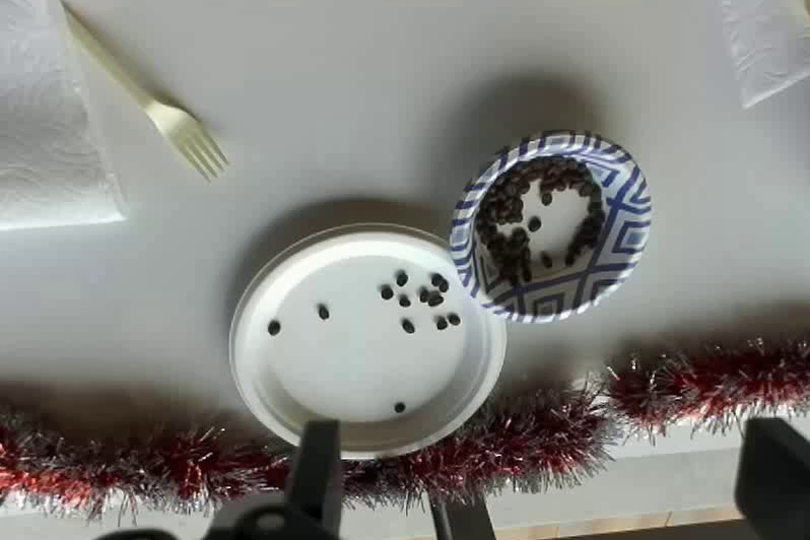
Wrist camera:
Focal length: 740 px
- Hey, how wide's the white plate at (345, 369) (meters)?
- About 0.202 m.
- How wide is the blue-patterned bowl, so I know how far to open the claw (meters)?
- It measures about 0.147 m.
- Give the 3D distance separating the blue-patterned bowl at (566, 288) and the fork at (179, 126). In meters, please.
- Close to 0.309 m.
